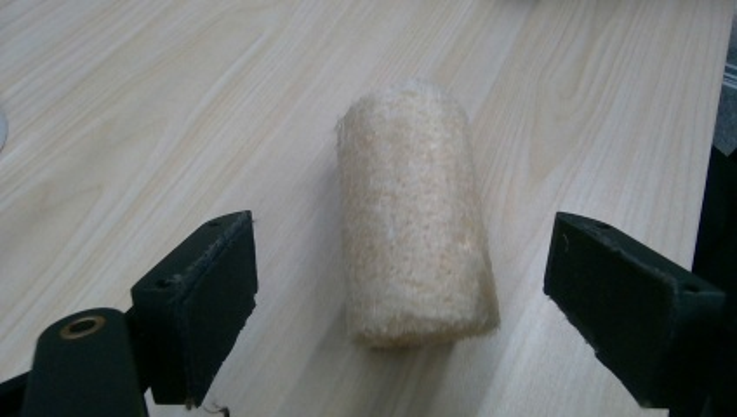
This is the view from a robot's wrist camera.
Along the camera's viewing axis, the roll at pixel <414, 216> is 11 cm out.
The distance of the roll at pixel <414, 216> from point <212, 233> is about 5 cm.
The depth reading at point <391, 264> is 10 cm.
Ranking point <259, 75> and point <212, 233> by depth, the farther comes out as point <259, 75>.
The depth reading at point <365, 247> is 11 cm.
